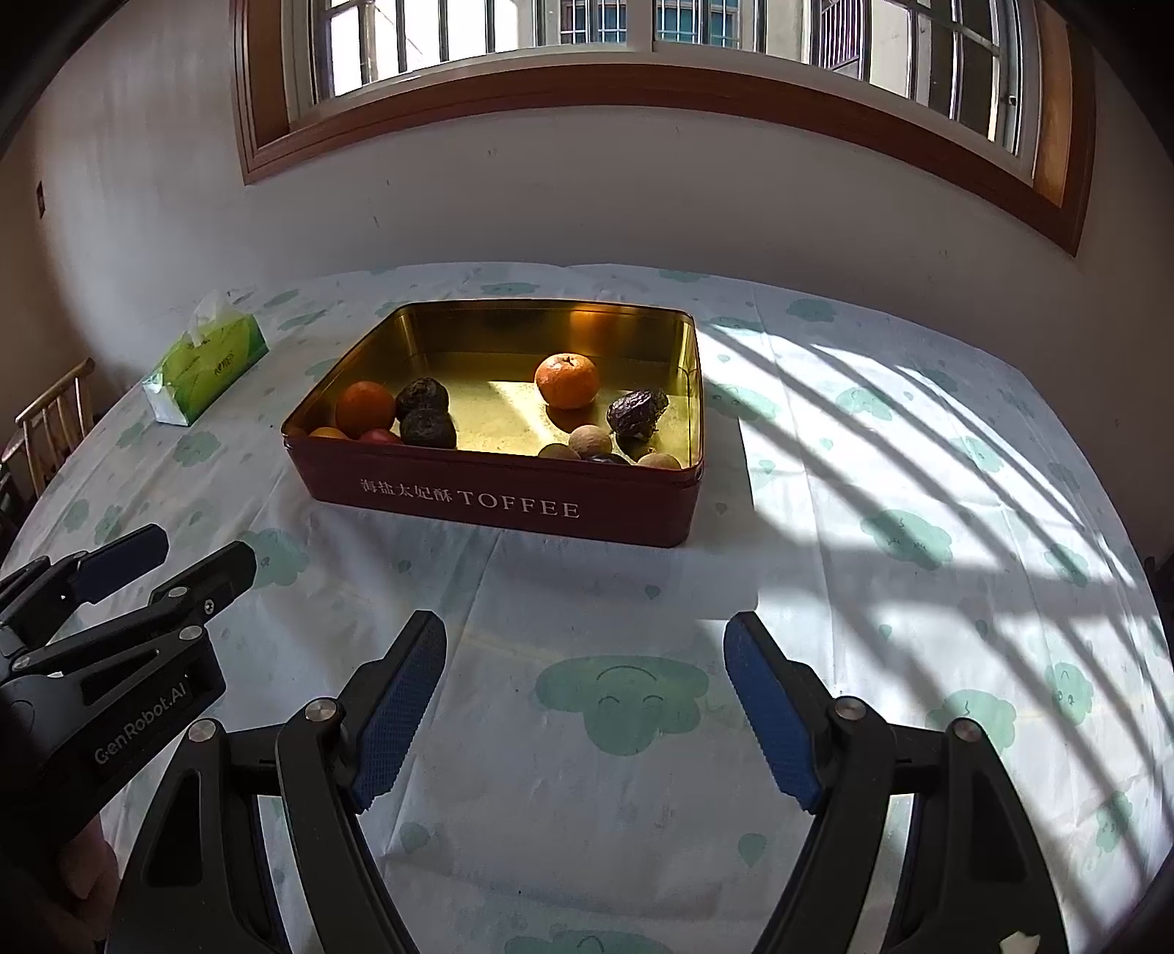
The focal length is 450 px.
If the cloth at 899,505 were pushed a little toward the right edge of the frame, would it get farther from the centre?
yes
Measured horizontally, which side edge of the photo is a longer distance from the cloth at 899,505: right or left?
left
